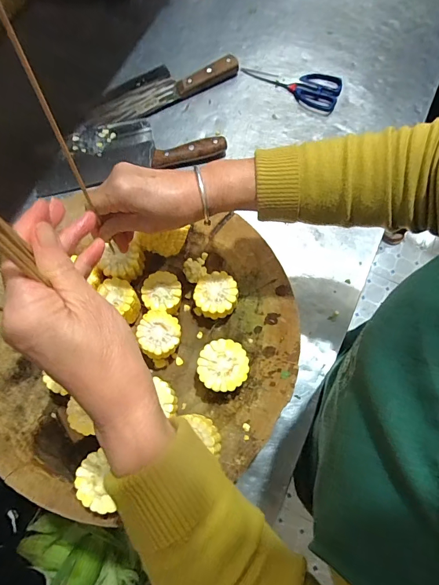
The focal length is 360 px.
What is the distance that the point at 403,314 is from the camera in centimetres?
23.6

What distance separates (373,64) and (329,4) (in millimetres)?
175

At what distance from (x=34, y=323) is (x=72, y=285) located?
0.033m

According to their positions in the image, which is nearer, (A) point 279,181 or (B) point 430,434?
(B) point 430,434

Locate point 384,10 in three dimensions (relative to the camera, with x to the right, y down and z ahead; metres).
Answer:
(0.329, -0.561, 0.724)

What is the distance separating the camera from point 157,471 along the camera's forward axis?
21.5cm

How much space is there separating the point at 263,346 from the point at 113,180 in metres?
0.255

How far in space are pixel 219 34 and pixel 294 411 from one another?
69.1cm

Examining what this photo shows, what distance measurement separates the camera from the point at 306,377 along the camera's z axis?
1.697 feet

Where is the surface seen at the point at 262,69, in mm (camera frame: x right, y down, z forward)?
(80, -414, 677)

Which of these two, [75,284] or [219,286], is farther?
[219,286]

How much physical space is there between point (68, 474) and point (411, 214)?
446mm

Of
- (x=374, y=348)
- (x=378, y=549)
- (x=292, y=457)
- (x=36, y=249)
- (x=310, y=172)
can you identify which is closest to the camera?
(x=378, y=549)

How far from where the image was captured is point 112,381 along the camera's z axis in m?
0.211

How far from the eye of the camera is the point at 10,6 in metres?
0.634

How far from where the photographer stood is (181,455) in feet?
0.746

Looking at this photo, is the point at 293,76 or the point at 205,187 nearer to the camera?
the point at 205,187

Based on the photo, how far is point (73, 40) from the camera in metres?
0.691

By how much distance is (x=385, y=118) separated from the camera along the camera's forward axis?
0.649 metres

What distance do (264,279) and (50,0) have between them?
2.132ft

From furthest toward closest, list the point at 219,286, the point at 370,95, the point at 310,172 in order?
the point at 370,95 → the point at 219,286 → the point at 310,172

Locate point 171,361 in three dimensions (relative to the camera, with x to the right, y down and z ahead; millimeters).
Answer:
(-60, 85, 449)

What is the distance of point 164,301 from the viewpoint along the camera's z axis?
1.417ft
